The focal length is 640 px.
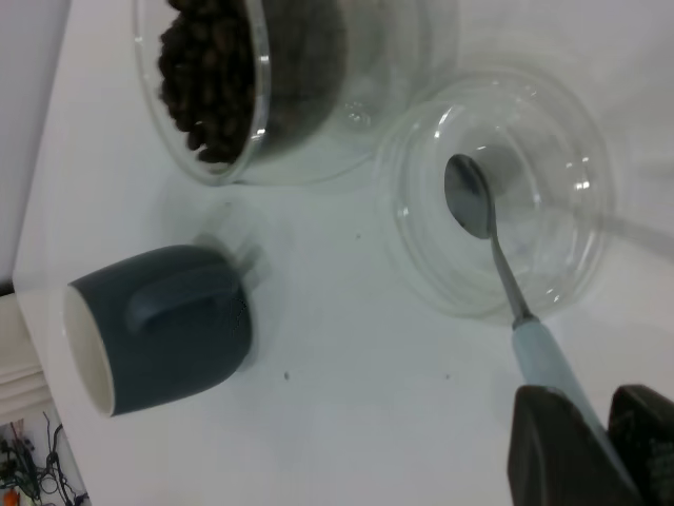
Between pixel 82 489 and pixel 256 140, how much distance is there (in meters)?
1.274

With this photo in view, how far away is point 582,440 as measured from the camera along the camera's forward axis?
10.1cm

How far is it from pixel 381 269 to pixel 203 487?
33.0 cm

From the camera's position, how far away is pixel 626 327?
199 mm

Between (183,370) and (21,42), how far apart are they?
336 mm

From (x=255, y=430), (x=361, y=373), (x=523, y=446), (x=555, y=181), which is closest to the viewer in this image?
(x=523, y=446)

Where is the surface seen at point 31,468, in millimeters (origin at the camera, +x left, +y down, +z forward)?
(798, 557, 1718)

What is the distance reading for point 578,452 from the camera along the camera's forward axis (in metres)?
0.098

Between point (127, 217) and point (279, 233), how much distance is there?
21.7 cm

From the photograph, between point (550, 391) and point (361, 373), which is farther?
point (361, 373)

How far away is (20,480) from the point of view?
1907 mm

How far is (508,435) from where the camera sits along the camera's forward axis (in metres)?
0.249

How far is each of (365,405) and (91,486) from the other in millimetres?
687

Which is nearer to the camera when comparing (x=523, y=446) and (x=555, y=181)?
(x=523, y=446)

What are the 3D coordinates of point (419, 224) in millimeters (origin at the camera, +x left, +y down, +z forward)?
(-36, -14, 258)

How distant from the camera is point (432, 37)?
0.759 feet

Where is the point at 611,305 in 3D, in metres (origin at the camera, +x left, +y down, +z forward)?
(-0.087, 0.014, 0.201)

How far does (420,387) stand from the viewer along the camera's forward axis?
28.2 centimetres

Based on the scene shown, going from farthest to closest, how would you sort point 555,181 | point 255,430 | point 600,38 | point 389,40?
point 255,430 → point 389,40 → point 555,181 → point 600,38

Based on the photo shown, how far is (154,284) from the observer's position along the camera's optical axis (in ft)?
1.148

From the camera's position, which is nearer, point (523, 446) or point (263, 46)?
point (523, 446)

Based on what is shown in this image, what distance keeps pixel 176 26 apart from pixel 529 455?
193 mm

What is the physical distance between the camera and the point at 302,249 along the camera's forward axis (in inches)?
12.91
